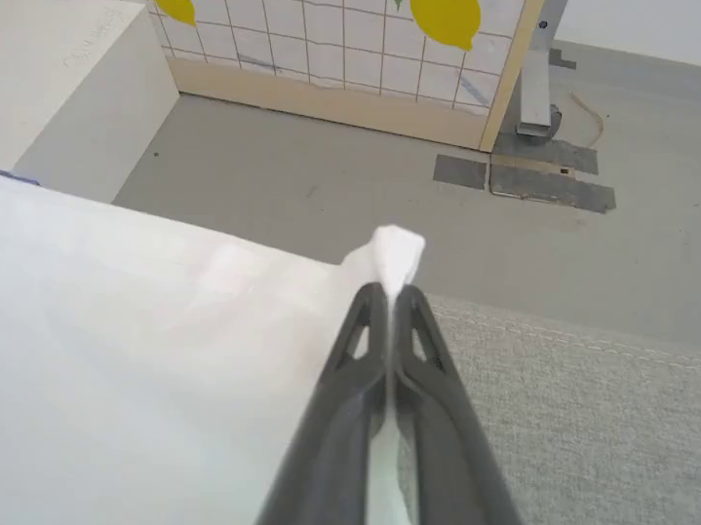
The depth of the spot at (x=698, y=115) exceeds that of the grey table @ (x=673, y=450) by 0.585 m.
From the lens, the spot at (x=476, y=54) is about 0.553 m away.
From the look of it, the spot at (x=437, y=104) is 0.630 m from the camera.
From the viewpoint of this photo, the spot at (x=398, y=8) is 0.531 m away.
In this photo, of the spot at (x=690, y=154) and the spot at (x=4, y=36), the more distant one is the spot at (x=690, y=154).
The spot at (x=503, y=121) appears at a camera distance of 0.678 m.
